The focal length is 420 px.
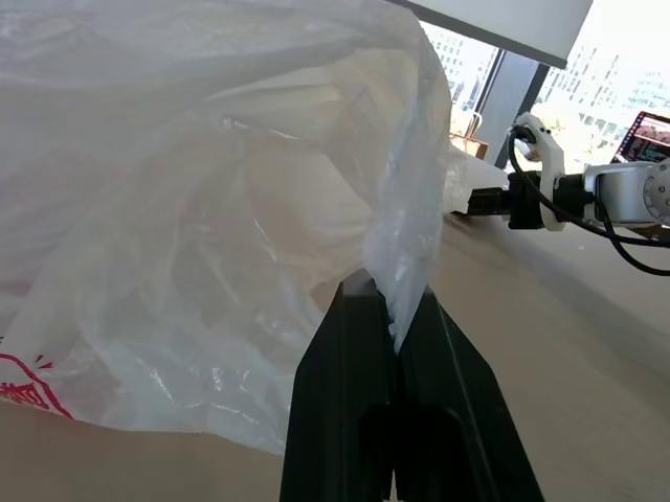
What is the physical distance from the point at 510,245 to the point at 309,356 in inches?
16.23

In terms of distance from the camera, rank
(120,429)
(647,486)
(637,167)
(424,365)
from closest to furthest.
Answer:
(424,365) < (120,429) < (647,486) < (637,167)

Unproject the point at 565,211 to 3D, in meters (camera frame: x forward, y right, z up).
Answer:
(0.382, 0.215, 0.038)

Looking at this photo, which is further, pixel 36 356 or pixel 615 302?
pixel 615 302

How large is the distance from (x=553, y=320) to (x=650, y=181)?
0.15m

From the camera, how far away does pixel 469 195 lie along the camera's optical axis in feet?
1.51

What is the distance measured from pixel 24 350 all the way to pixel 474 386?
156 mm

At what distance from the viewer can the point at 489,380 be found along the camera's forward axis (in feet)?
0.21

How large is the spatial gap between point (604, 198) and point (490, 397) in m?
0.38

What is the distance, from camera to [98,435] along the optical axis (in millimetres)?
137

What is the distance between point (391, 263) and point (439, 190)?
0.02 m

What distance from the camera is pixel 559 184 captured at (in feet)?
1.27

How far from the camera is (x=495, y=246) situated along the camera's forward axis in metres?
0.42

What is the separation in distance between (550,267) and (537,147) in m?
0.12

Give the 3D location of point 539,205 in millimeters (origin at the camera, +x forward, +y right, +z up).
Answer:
(399, 198, 46)

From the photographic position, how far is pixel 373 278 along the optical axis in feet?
0.26

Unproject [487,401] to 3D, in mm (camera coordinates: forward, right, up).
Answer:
(61, 22, -22)

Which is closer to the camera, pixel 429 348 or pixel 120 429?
pixel 429 348

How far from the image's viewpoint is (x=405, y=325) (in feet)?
0.22

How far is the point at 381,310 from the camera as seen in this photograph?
0.07 m

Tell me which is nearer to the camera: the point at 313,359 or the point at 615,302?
the point at 313,359

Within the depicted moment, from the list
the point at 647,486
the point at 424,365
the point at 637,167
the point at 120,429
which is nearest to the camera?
the point at 424,365

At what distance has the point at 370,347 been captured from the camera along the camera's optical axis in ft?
0.21
